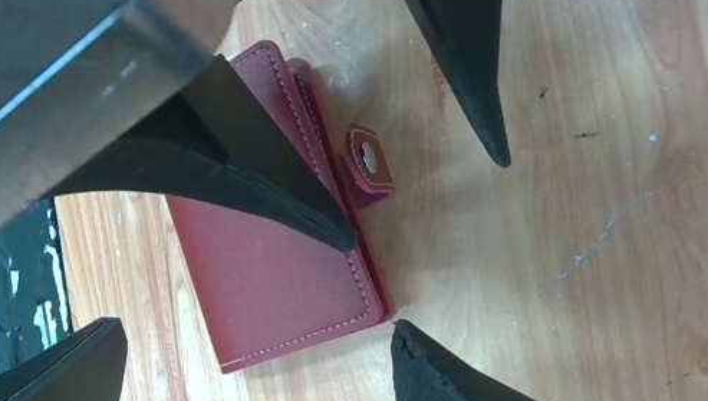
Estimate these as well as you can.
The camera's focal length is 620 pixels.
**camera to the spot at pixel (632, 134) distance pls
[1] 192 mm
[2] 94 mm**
[1]

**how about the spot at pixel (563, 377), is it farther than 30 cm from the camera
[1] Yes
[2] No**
[2]

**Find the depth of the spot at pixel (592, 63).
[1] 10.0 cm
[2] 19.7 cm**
[2]

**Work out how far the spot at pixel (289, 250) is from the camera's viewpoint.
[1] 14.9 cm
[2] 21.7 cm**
[2]

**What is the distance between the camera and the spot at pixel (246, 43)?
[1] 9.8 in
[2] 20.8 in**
[1]

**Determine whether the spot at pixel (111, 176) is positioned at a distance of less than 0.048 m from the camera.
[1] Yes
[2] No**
[2]

